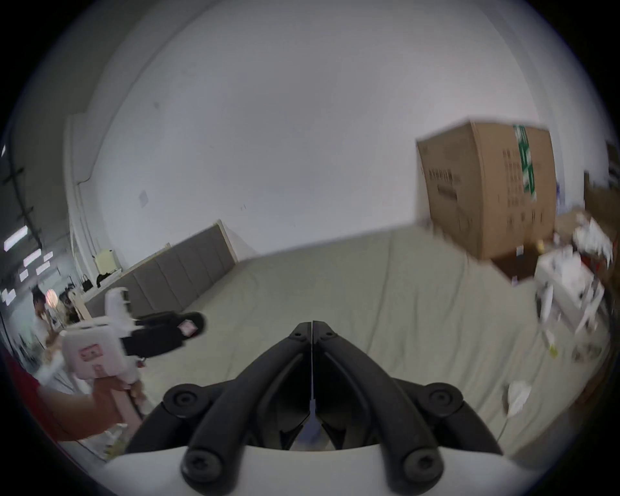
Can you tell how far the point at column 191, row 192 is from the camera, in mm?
1344 millimeters

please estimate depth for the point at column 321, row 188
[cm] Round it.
112 centimeters

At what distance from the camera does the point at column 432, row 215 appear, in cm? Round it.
96 centimeters

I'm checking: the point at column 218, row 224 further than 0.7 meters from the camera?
yep

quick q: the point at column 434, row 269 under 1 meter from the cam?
yep

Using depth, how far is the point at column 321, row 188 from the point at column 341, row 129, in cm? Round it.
39 centimeters

